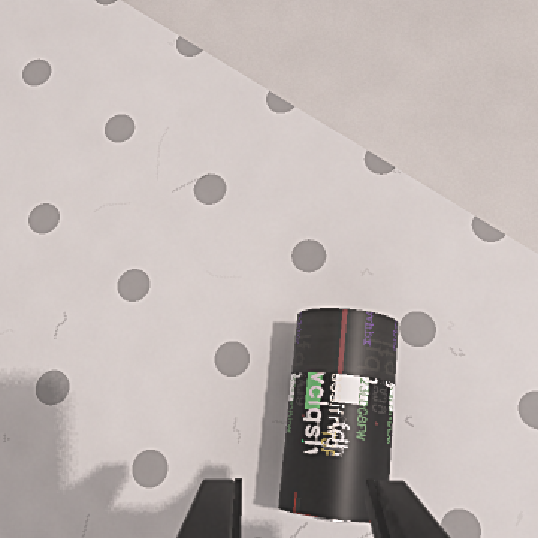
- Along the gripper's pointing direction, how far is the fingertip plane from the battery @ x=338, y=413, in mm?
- Approx. 66 millimeters.
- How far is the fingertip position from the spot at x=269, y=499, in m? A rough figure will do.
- That's about 0.10 meters.
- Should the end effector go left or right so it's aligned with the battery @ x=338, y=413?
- I'd say right.
